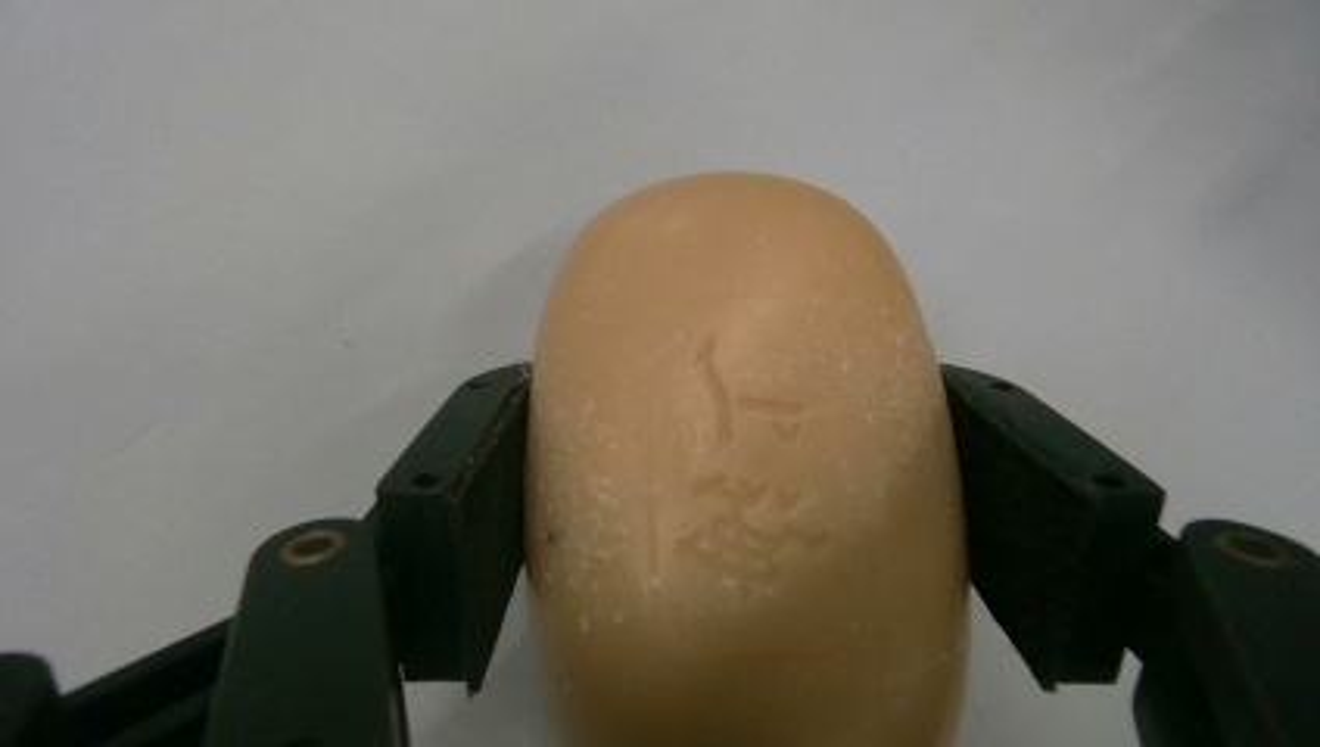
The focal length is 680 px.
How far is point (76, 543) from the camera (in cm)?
11.5
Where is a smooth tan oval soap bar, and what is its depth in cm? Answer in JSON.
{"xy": [748, 549], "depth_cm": 7.1}
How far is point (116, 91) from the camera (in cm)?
15.0
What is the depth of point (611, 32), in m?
0.159
